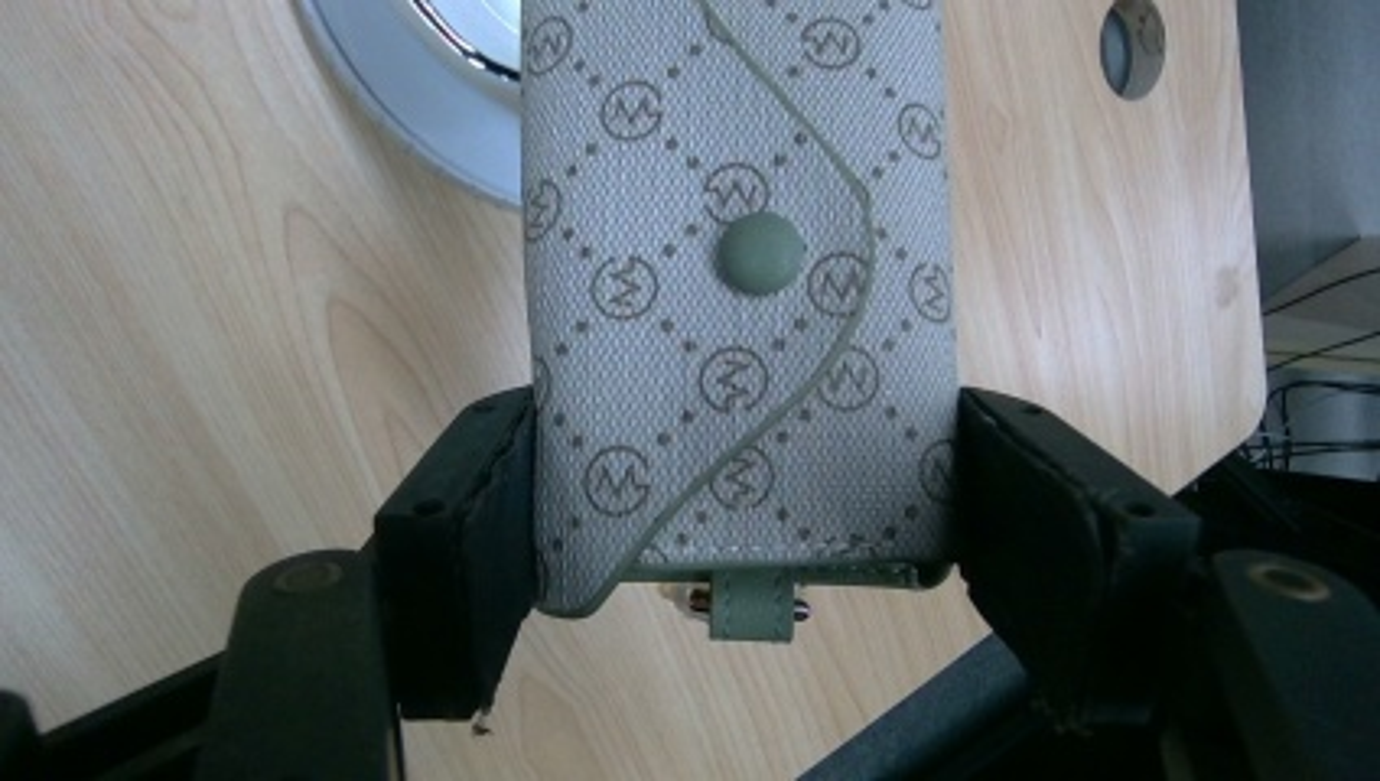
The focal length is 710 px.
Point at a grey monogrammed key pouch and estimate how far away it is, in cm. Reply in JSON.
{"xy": [743, 421], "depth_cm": 8.2}
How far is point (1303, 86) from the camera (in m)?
1.279
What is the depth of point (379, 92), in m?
0.199
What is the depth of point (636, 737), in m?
0.278
